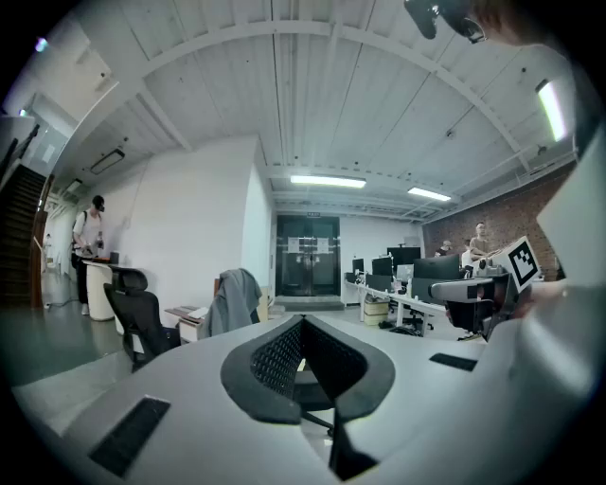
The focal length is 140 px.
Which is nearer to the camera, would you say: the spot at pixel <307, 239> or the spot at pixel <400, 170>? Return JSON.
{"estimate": "spot at pixel <400, 170>"}

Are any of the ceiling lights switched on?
Yes, several of the ceiling lights are glowing.

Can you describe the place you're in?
I'm in an office with a white beamed ceiling, white walls and a brick wall on the right. There are desks with monitors on the right, dark double doors at the back, and a staircase on the far left. A few people are around, including one standing at a white table on the left.

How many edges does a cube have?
Twelve edges

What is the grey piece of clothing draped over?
It is draped over a chair near the desk.

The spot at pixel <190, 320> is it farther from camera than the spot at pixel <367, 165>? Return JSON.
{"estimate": false}

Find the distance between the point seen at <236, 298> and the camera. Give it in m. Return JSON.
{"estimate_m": 0.64}

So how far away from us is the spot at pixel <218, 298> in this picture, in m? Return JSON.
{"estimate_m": 0.62}

